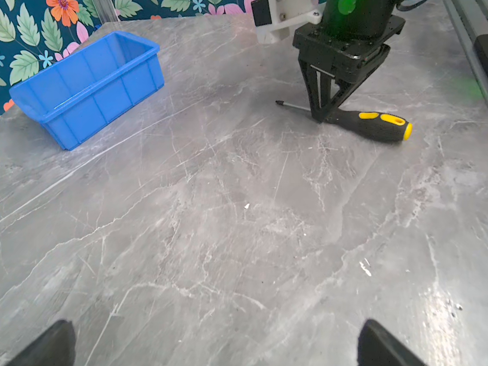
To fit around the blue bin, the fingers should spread 184 millimeters.
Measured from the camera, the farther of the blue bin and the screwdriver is the blue bin.
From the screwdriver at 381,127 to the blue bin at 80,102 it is 370 millimeters.
